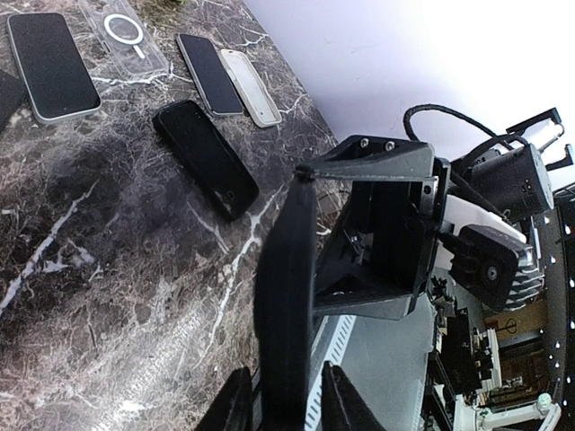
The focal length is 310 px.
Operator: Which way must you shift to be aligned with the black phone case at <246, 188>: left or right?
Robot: left
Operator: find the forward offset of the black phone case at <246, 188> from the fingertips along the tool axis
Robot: 30.3 cm
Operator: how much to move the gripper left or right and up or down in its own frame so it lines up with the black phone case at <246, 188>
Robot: 4.6 cm to the left / 3.6 cm down
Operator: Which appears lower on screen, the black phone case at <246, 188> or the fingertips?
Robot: the fingertips
